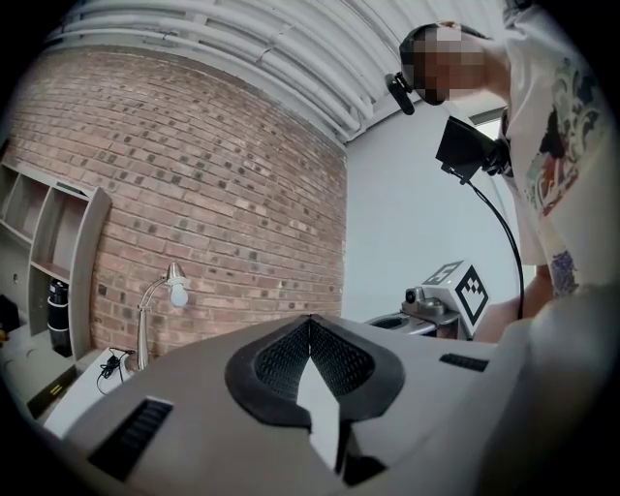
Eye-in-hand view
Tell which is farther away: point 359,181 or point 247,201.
point 359,181

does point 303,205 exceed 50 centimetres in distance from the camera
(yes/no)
Yes

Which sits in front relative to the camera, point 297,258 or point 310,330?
point 310,330

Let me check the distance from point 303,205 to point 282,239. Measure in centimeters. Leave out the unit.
28.8

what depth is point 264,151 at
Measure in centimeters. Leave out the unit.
79.1

